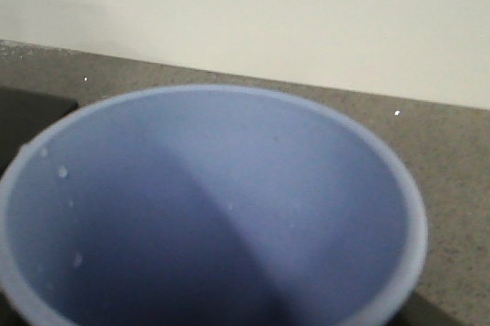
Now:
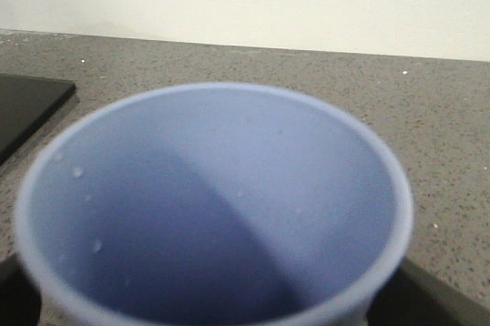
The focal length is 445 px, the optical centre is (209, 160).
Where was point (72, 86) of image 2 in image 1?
[74, 104]
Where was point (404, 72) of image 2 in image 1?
[396, 112]
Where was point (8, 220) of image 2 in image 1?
hidden
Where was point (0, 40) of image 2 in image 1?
[4, 51]
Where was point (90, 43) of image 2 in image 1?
[93, 61]
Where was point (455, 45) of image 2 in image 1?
[446, 90]
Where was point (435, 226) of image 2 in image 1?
hidden
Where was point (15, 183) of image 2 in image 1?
hidden
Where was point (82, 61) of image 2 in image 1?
[85, 79]
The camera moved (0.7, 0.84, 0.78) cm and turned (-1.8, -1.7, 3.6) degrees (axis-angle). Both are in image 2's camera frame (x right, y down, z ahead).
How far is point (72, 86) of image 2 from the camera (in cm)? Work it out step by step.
In image 1: (74, 104)
Lens distortion: small
Corrected for the turn = (74, 104) rotated by (1.8, 1.7, -3.6) degrees = (84, 98)
Shift in x = 84 - 72 = 12 px
Pixels from centre = 84 - 209 = -125 px
Depth = (focal length · move right - pixels from centre · move ahead) / shift = (445 · 0.7 - (-125) · 0.78) / 12 = (311.5 - (-97.5)) / 12 = 409 / 12 = 34.1 cm
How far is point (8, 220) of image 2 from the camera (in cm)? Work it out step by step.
In image 1: hidden, so can't triangulate
Depth ≈ 24.2 cm
